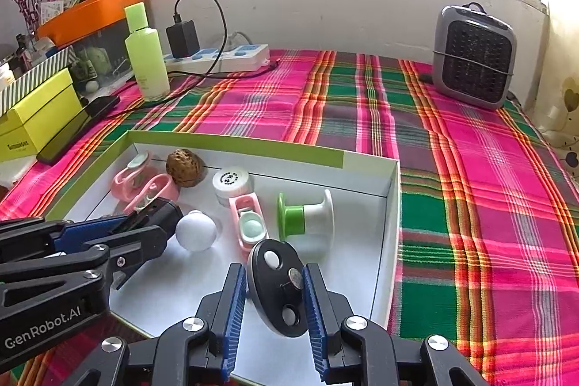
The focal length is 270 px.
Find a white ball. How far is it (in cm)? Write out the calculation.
Position in the image: (195, 233)
Edges: (179, 221), (213, 243)
Apparent span = √((213 − 179)² + (243 − 221)²) = 40 px
True span ≈ 2.5 cm
Distance = focal length × true span / apparent span = 270 × 2.5 / 40 = 16.9 cm
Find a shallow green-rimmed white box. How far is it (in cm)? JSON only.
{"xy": [165, 291], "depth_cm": 15.6}
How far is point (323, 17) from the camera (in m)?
0.456
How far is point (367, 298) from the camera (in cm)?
13.9
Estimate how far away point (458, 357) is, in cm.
5.5
